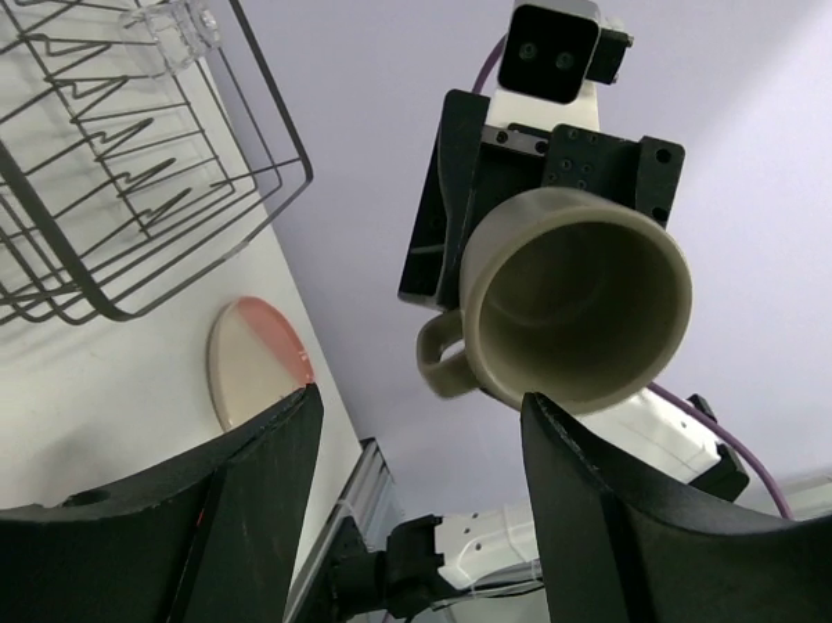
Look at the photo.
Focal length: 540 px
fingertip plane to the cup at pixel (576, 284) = 2.2 inches
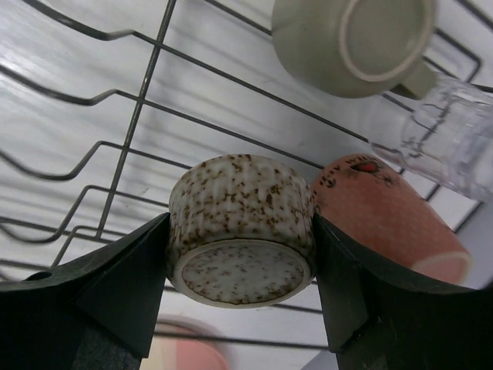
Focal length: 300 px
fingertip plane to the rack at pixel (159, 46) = 3.5 inches
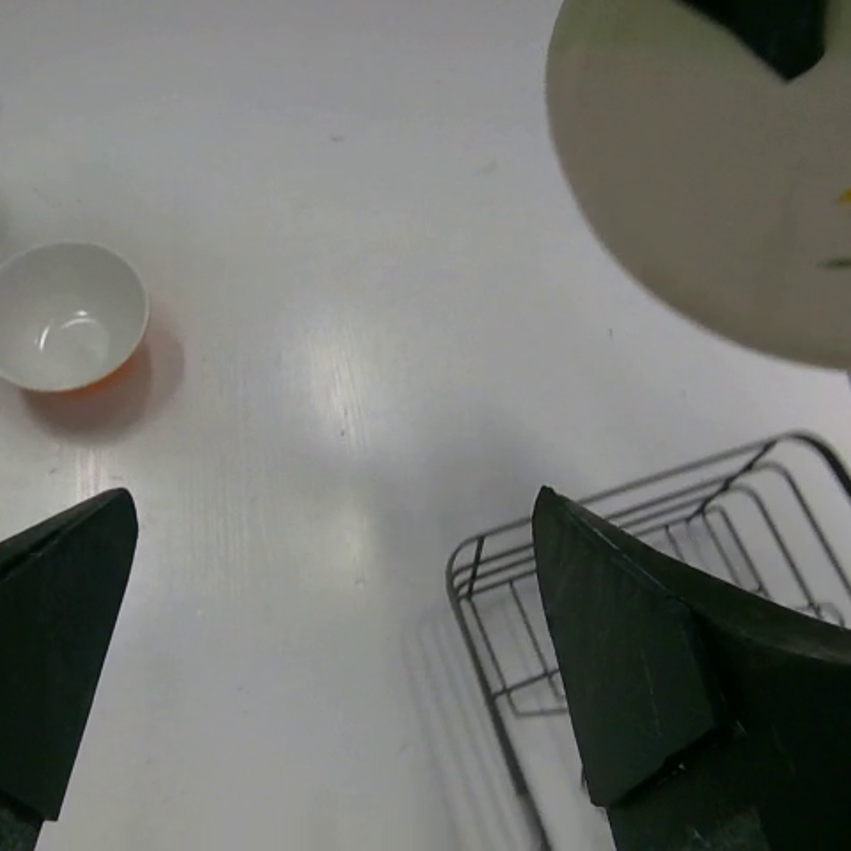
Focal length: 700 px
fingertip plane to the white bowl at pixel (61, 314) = 11.8 inches
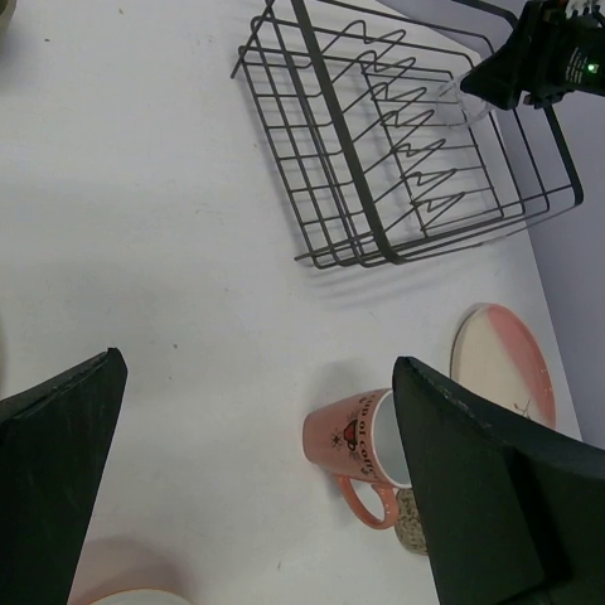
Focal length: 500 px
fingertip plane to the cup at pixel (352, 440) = 2.6 inches
